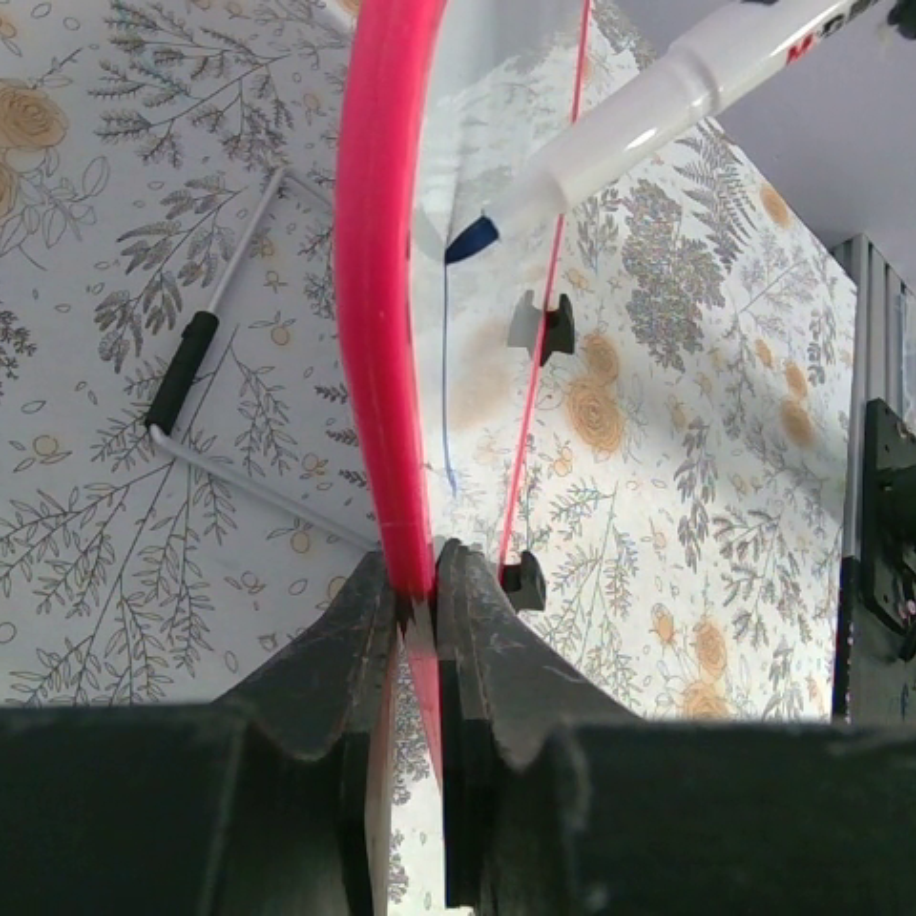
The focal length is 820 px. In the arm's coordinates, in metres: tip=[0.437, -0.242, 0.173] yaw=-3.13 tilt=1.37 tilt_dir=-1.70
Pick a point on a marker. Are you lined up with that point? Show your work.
Marker: pixel (752, 37)
Spot straight below the gripper: (153, 698)
Error right in the image ~ -0.016 m (measured in the arm's xy plane; from this camera angle, the point appears right of the landing spot)
Error up in the image ~ 0.035 m
Image right, in the arm's axes = (cos(yaw), sin(yaw)) = (cos(-3.13), sin(-3.13)) = (-1.000, -0.012)
Image up, in the arm's axes = (-sin(yaw), cos(yaw)) = (0.012, -1.000)
Move = error right * image right + error up * image up = -0.016 * (-1.000, -0.012) + 0.035 * (0.012, -1.000) = (0.016, -0.035) m
Goal = tip + move = (0.437, -0.242) + (0.016, -0.035) = (0.453, -0.277) m
Distance to move = sqrt(0.016**2 + (-0.035)**2) = 0.038 m
Lined up (within 0.02 m)? 0.038 >= 0.02, so no
